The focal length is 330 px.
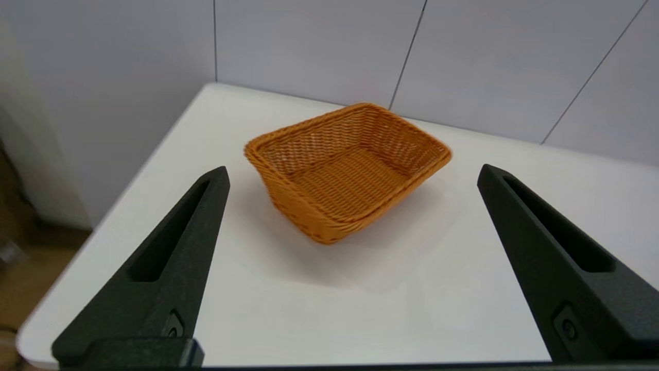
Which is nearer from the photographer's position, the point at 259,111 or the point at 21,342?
the point at 21,342

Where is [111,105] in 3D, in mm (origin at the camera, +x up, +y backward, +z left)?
(192, -750, 509)

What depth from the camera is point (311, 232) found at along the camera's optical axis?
42.8 centimetres

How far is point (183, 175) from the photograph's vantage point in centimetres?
48.0

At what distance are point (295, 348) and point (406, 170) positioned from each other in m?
0.363

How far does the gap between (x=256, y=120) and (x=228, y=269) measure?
332mm

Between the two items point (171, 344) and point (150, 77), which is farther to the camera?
point (150, 77)

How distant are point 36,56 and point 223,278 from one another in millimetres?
683

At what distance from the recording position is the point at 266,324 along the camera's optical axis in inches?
13.76

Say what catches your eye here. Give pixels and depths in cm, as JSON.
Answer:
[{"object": "white matte table", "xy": [412, 299], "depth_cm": 41.5}, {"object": "rectangular basket", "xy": [348, 170], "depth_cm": 57.7}]

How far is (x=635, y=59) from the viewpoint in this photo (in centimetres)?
69.3

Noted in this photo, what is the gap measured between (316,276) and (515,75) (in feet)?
2.062

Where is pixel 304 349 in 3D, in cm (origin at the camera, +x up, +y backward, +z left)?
(-16.4, -33.9, 3.1)

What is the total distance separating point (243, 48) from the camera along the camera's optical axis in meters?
0.665

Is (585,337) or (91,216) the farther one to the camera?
(91,216)

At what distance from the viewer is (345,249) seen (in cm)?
44.8

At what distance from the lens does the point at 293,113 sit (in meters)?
0.677

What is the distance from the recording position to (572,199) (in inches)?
26.78
